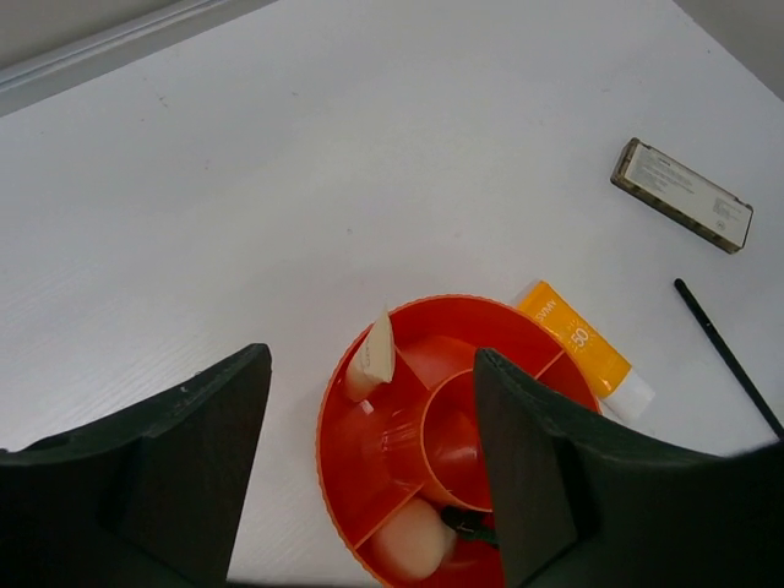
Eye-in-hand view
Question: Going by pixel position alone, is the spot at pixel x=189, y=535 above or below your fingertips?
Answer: Below

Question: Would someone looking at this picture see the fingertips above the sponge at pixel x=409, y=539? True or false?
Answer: True

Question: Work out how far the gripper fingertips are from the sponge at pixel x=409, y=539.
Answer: About 4.8 inches

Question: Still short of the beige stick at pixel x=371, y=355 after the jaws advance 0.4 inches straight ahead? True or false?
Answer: True

